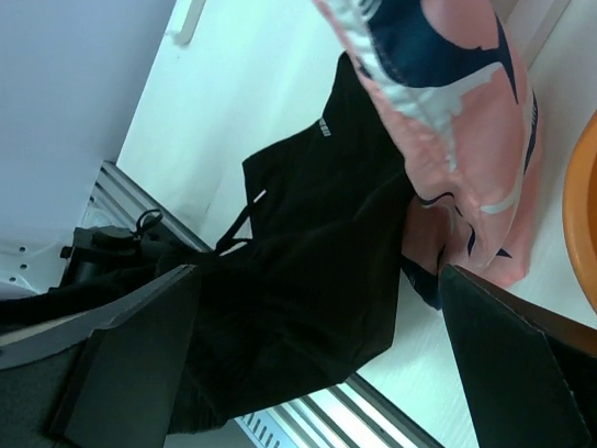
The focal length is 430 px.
Measured point to point, the surface at x=339, y=111 and the surface at x=582, y=45 are 21 centimetres apart.
Between the surface at x=123, y=345 and the surface at x=76, y=79, the one lying at greater depth is the surface at x=76, y=79.
From the lens, the surface at x=236, y=159 is about 55 centimetres away.
Relative to the camera, the surface at x=339, y=111 sits at a depth of 43 centimetres.
Between the surface at x=582, y=45 and the surface at x=480, y=374, the one that lies farther from the camera is the surface at x=582, y=45.
